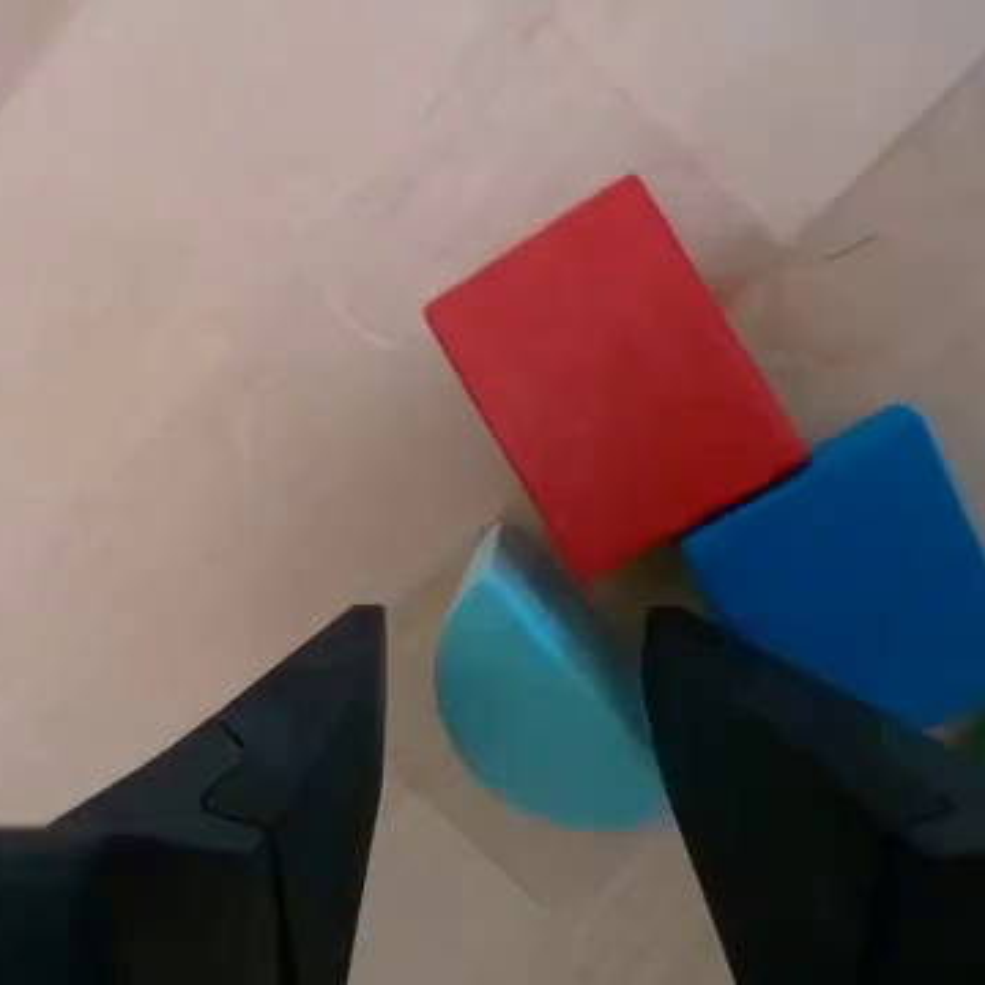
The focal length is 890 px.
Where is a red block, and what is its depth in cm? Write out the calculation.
Location: (622, 395)
Endpoints: (504, 450), (720, 315)
Size in the image = sqrt((720 - 504)**2 + (450 - 315)**2) = 255 px
Actual size ~ 2.6 cm
Distance = focal length * actual size / size in the image = 890 * 2.6 / 255 = 9.1 cm
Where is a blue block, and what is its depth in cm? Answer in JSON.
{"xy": [841, 570], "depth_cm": 9.7}
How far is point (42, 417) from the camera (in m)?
0.134
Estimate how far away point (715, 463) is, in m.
0.094
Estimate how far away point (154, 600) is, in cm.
13.8
